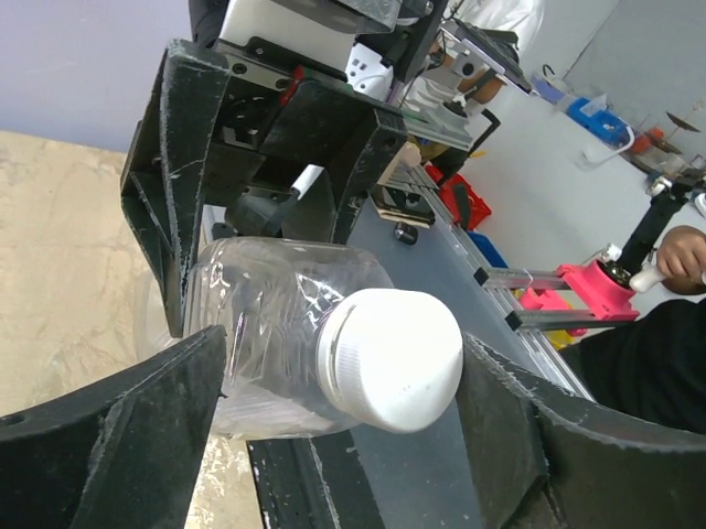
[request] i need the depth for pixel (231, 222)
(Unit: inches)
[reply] Close to 19.6 in.
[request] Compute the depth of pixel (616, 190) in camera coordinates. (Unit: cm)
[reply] Roughly 221.5 cm from the viewpoint.
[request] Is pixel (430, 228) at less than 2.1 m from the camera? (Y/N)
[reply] Y
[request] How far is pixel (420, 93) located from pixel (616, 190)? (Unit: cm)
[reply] They're about 137.1 cm apart.
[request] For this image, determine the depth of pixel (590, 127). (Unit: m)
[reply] Somewhere near 2.313 m.
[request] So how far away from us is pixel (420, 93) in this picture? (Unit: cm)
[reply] It's 145.3 cm away.
